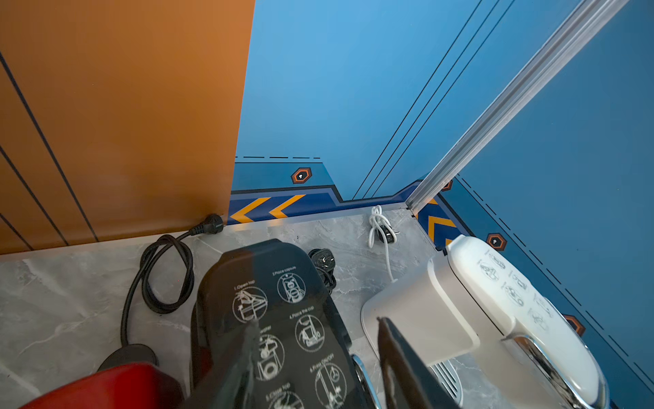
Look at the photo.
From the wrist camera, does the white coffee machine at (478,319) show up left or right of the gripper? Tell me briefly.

Right for the white coffee machine at (478,319).

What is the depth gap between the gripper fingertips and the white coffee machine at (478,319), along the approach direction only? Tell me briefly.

Approx. 4.9 inches.

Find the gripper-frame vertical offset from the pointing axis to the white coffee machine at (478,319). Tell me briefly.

Go 6.2 inches down.

